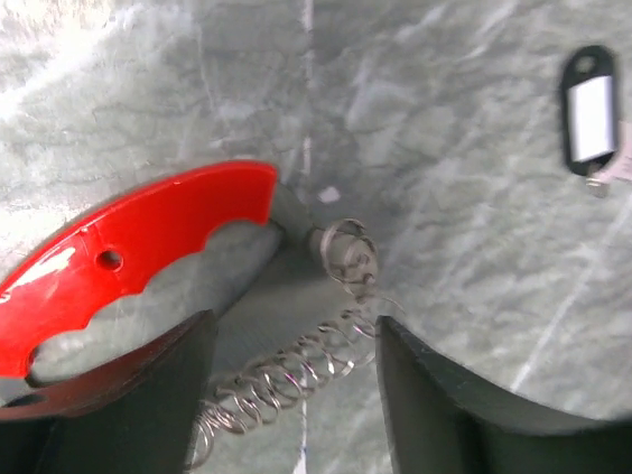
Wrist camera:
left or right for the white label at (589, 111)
right
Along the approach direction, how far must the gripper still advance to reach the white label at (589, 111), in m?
about 0.071 m
